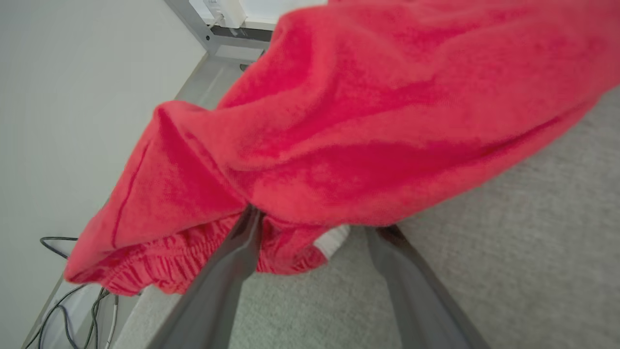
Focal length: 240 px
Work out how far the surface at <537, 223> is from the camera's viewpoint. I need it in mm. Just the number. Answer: 61
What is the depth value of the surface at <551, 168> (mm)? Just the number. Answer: 65
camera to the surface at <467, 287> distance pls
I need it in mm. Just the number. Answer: 63
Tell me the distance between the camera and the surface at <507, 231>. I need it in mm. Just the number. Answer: 63
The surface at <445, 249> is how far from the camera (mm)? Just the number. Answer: 69
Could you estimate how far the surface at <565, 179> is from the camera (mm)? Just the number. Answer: 62
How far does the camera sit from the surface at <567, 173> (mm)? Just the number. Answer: 62
